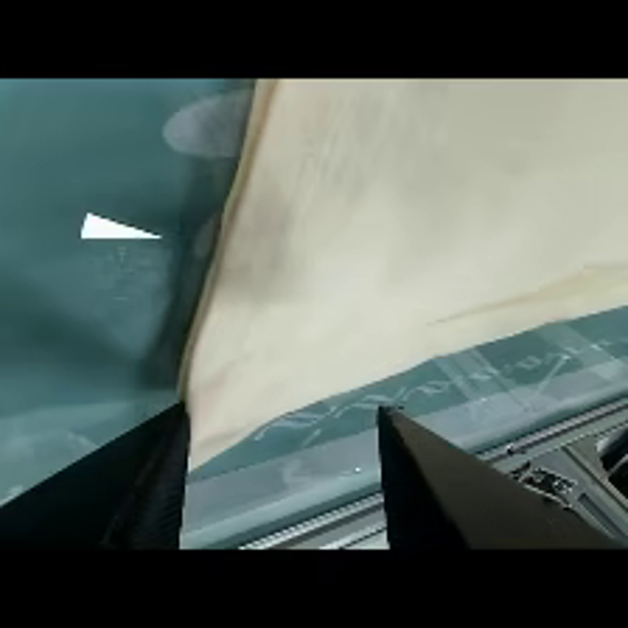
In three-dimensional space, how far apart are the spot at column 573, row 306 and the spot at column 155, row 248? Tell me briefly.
About 22.4 centimetres, straight-line.

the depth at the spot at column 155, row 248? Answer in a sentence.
The camera is 13.5 centimetres from the spot at column 155, row 248.

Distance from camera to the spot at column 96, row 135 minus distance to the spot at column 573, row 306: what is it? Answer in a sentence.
My estimate is -18.8 centimetres.

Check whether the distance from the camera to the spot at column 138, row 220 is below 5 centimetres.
no

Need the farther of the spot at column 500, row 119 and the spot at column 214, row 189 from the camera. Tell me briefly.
the spot at column 500, row 119

